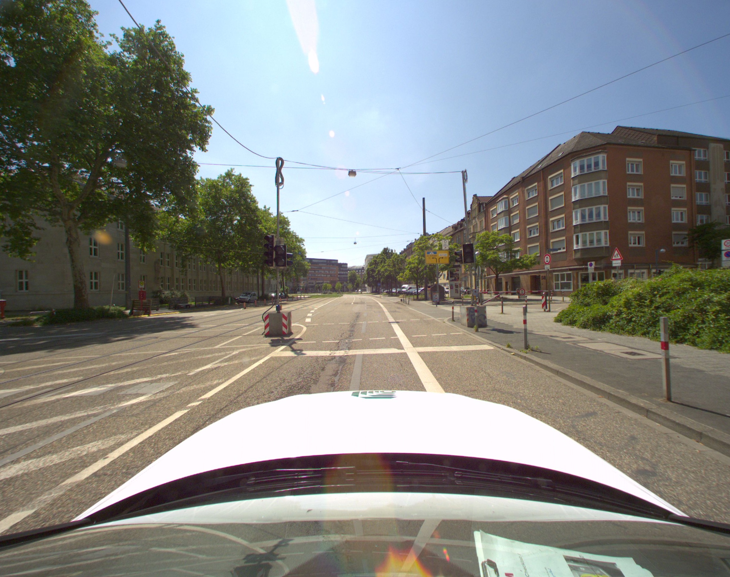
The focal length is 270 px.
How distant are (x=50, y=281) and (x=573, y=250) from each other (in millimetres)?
53758

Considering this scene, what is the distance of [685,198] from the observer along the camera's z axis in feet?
103

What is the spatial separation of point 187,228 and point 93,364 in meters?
29.6

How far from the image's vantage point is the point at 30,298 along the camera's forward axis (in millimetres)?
25268

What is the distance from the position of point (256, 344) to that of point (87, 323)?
1700 centimetres

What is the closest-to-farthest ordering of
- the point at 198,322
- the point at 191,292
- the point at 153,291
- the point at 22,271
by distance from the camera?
the point at 198,322
the point at 22,271
the point at 153,291
the point at 191,292

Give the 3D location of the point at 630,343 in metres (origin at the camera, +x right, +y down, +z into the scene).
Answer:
(6.12, 1.32, 6.43)

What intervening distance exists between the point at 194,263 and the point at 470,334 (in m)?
51.3

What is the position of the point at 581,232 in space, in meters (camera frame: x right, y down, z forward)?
(23.29, -5.96, 30.13)

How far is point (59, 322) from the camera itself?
51.7ft

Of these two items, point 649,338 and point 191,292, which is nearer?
point 649,338

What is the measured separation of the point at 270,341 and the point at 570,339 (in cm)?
874

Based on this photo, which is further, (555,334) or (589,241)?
(589,241)

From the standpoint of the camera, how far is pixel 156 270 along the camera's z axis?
37.0 metres

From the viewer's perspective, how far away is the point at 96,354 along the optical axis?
7.18 m

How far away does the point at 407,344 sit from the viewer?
746cm

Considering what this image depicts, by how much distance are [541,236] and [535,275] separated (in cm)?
551

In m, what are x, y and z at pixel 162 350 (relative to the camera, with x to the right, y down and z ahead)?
(-5.76, 1.74, 7.58)

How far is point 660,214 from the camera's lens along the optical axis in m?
30.7

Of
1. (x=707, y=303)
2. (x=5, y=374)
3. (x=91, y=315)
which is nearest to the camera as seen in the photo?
(x=5, y=374)

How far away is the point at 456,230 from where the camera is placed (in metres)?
65.9

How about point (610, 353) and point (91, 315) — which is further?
point (91, 315)

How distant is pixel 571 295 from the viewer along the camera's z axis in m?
11.0
